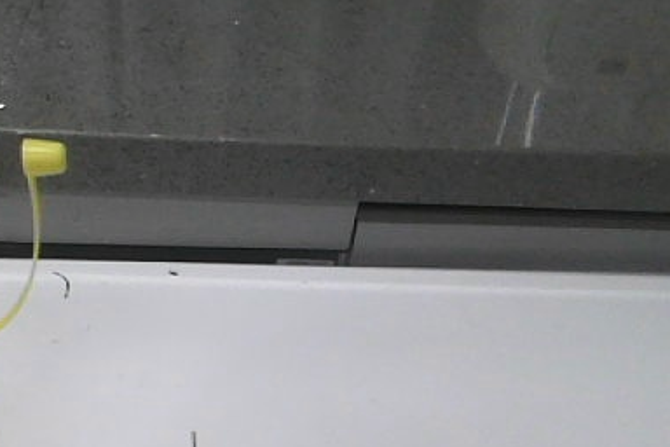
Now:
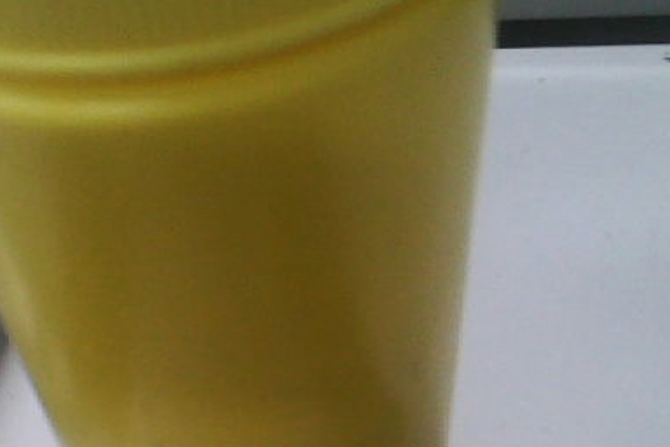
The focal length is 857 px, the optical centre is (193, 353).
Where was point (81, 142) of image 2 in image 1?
out of view
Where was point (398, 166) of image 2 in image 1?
out of view
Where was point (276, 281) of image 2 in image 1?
out of view
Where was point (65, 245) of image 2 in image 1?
out of view
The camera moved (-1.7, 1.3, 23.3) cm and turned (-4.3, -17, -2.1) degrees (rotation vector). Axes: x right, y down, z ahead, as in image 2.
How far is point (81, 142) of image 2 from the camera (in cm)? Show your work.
Match in image 1: out of view, so can't triangulate
Depth: about 7.2 cm
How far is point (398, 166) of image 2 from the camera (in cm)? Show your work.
Match in image 1: out of view, so can't triangulate
Depth: about 8.3 cm
